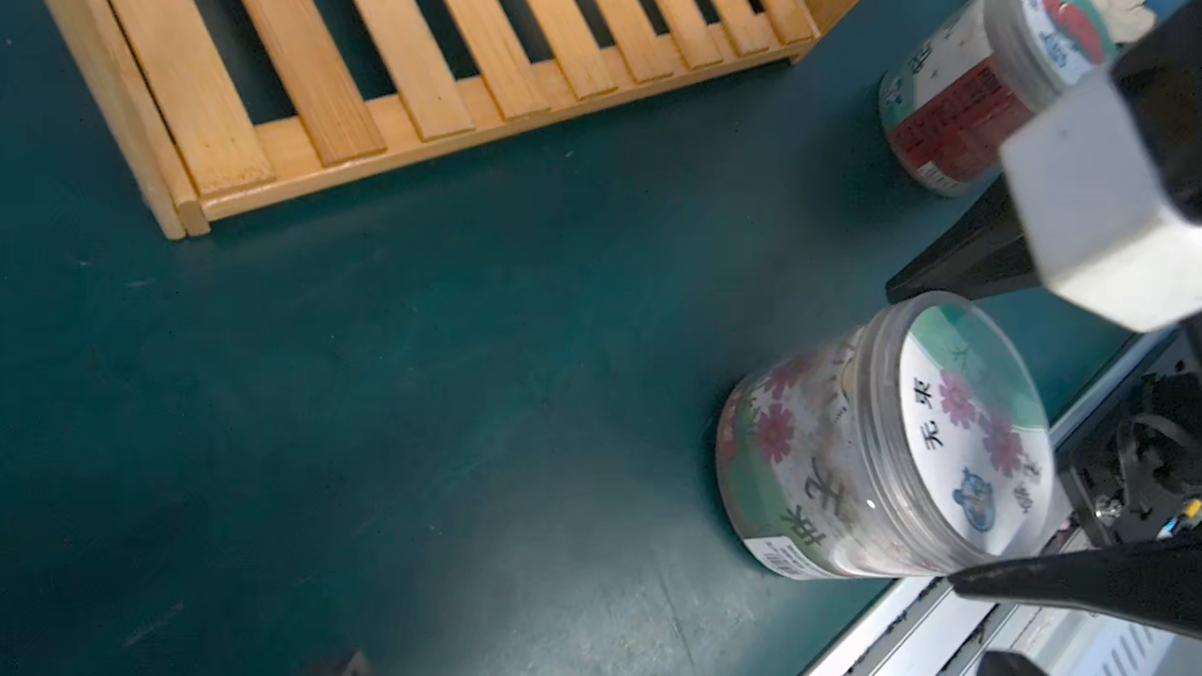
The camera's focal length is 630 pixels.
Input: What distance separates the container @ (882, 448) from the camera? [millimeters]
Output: Around 176 mm
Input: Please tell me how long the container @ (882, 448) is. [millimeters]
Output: Around 111 mm
